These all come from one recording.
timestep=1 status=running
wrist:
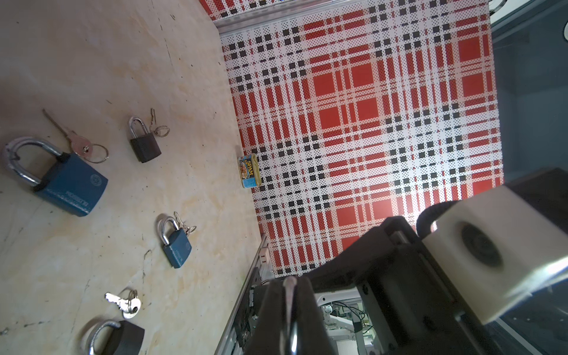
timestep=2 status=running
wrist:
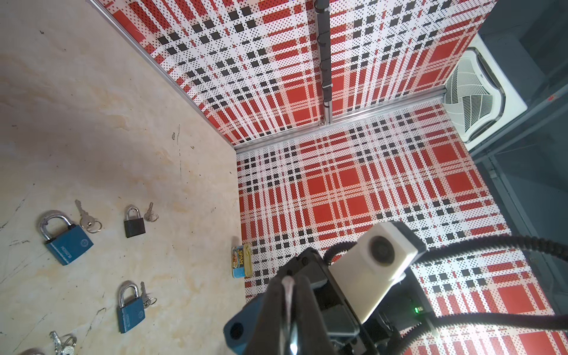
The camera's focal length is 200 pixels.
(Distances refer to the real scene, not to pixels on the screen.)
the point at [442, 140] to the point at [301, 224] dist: 0.65 m.
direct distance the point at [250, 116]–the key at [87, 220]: 0.62 m.
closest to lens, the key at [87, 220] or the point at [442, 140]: The key at [87, 220].
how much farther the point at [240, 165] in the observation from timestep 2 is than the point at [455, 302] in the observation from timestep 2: 0.34 m.
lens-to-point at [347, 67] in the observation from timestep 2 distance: 0.67 m.
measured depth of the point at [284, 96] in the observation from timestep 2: 0.75 m.
